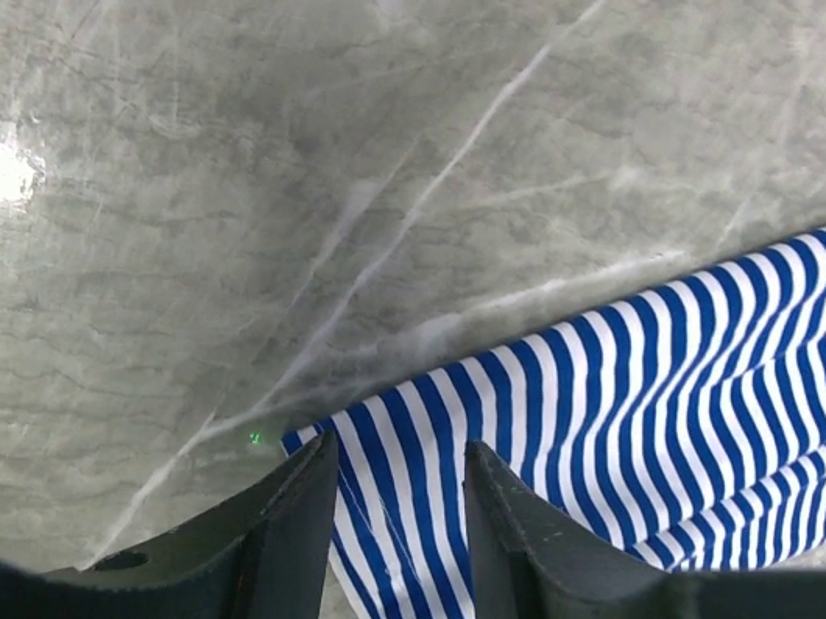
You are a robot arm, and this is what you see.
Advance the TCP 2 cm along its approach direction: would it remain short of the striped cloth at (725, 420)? Yes.
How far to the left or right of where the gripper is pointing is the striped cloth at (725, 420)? Right by 11.2 cm.
